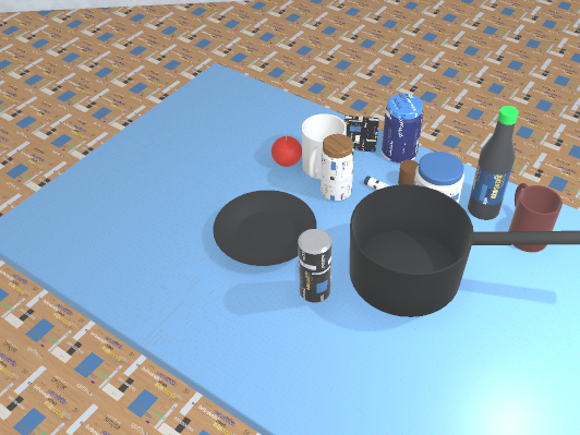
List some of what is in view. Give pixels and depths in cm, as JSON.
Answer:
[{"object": "pot", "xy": [420, 245], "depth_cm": 118.6}, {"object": "jar", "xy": [402, 128], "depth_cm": 127.4}, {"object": "mug", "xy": [531, 219], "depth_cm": 111.9}, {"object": "can", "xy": [314, 265], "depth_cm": 103.4}]

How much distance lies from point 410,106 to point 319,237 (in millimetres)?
388

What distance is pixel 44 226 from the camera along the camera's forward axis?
1.251 meters

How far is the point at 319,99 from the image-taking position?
290.6 cm

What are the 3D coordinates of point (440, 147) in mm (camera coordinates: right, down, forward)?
(613, -283, 2662)

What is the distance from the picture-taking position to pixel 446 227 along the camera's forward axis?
1.153 metres

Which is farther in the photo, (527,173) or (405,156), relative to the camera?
(527,173)

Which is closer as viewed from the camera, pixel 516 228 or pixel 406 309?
pixel 406 309

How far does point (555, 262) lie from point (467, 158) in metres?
1.509

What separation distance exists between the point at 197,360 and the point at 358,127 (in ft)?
2.009

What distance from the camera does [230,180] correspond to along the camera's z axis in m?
1.324

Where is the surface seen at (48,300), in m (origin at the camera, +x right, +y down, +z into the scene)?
(-0.791, 0.271, 2.185)

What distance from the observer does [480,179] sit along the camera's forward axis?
1.175m

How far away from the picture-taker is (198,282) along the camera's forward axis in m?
1.147

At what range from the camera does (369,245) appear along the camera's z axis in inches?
46.81

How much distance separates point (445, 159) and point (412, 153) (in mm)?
168

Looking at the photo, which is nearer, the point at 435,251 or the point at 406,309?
the point at 406,309

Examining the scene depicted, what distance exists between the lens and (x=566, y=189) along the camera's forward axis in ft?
8.130
